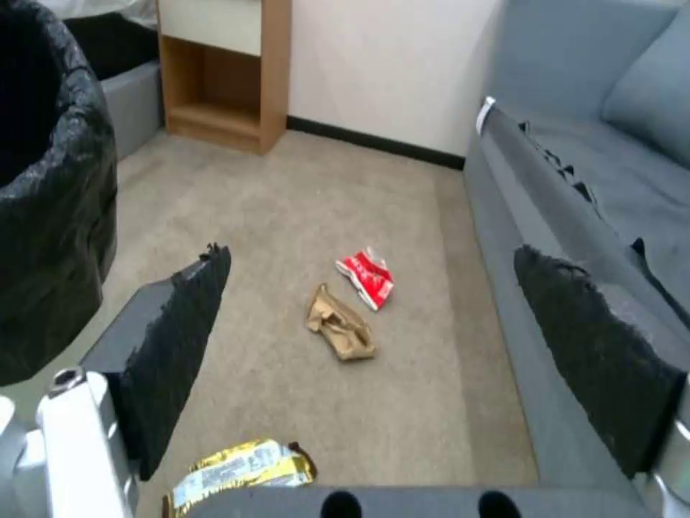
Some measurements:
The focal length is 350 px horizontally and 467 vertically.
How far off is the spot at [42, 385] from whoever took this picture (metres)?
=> The camera is 0.556 metres from the spot at [42, 385].
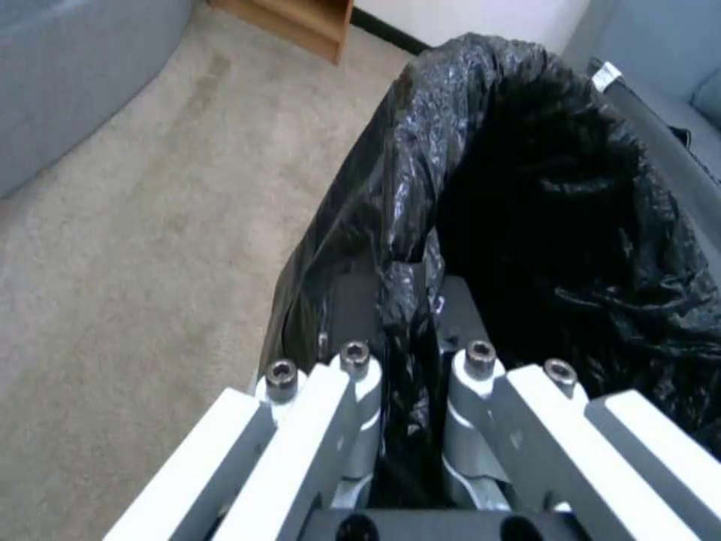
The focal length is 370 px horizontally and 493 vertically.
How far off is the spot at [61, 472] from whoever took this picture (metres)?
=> The camera is 0.389 metres from the spot at [61, 472].
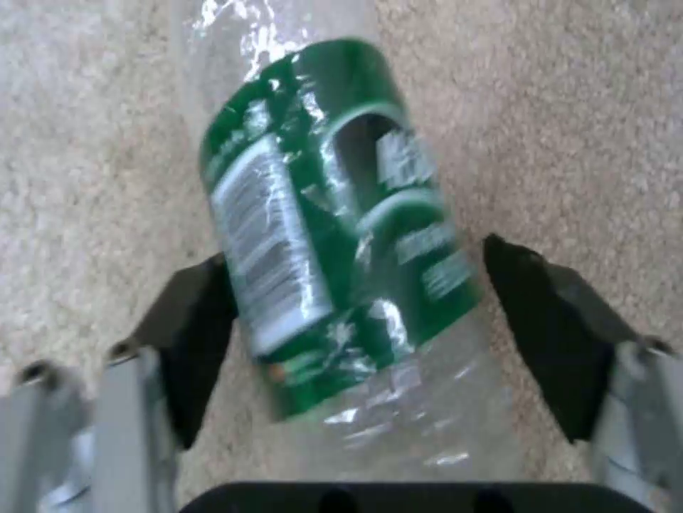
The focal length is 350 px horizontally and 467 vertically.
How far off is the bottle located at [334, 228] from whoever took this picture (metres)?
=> The camera is 0.089 metres from the bottle located at [334, 228].
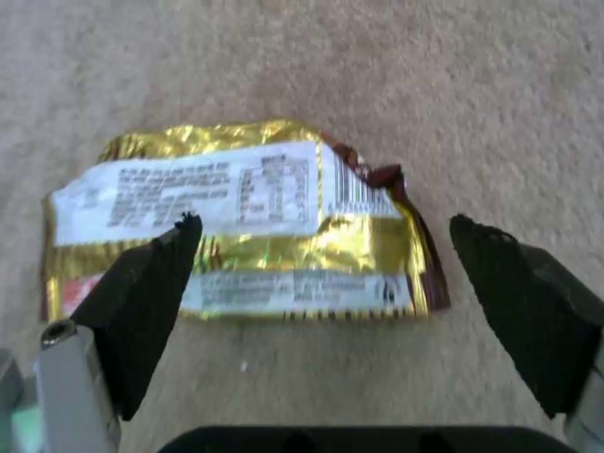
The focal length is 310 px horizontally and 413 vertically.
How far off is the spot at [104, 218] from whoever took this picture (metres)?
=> The camera is 0.156 metres from the spot at [104, 218].
